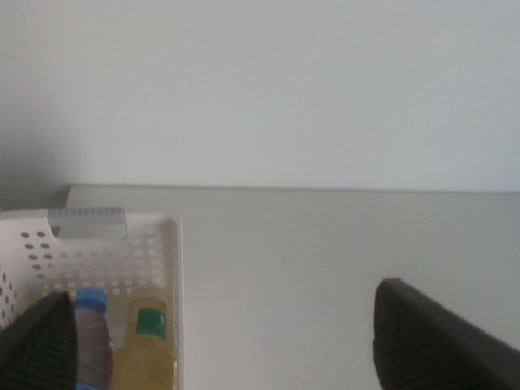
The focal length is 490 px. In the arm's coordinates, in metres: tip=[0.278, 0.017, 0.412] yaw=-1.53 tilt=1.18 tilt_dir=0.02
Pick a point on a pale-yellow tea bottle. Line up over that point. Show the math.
Pale-yellow tea bottle: pixel (145, 346)
Going straight down, the gripper lands: below the image
Error right in the image ≈ -0.062 m
Error up in the image ≈ 0.173 m
Image right, in the arm's axes = (cos(yaw), sin(yaw)) = (cos(-1.53), sin(-1.53)) = (0.041, -0.999)
Image up, in the arm's axes = (-sin(yaw), cos(yaw)) = (0.999, 0.041)
Move = error right × image right + error up × image up = -0.062 × (0.041, -0.999) + 0.173 × (0.999, 0.041) = (0.170, 0.069) m
Target = tip + move = (0.278, 0.017) + (0.170, 0.069) = (0.448, 0.086) m
Length of the move = √(0.170² + 0.069²) = 0.183 m
Lined up before the move (within 0.02 m)? 0.183 ≥ 0.02, so no
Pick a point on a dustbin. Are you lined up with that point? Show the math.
Dustbin: pixel (28, 255)
Going straight down, the gripper lands: below the image
Error right in the image ≈ -0.185 m
Error up in the image ≈ 0.262 m
Image right, in the arm's axes = (cos(yaw), sin(yaw)) = (cos(-1.53), sin(-1.53)) = (0.041, -0.999)
Image up, in the arm's axes = (-sin(yaw), cos(yaw)) = (0.999, 0.041)
Move = error right × image right + error up × image up = -0.185 × (0.041, -0.999) + 0.262 × (0.999, 0.041) = (0.254, 0.196) m
Target = tip + move = (0.278, 0.017) + (0.254, 0.196) = (0.532, 0.213) m
Length of the move = √(0.254² + 0.196²) = 0.321 m
Lined up (within 0.02 m)? 0.321 ≥ 0.02, so no
